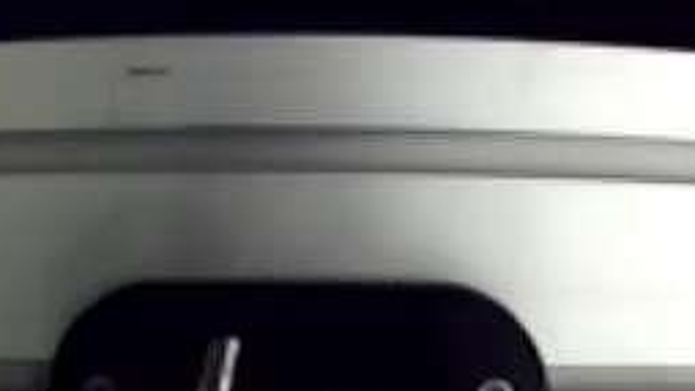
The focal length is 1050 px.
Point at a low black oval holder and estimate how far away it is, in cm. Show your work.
Position in the image: (414, 354)
Opposite edges: (50, 389), (545, 389)
Span in pixels = 545 - 50 = 495 px
Actual span: about 10.3 cm
Distance from the camera = focal length * actual span / span in pixels = 1050 * 10.3 / 495 = 21.8 cm
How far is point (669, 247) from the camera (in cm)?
22.0
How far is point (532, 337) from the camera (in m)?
0.223
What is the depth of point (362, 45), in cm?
21.1
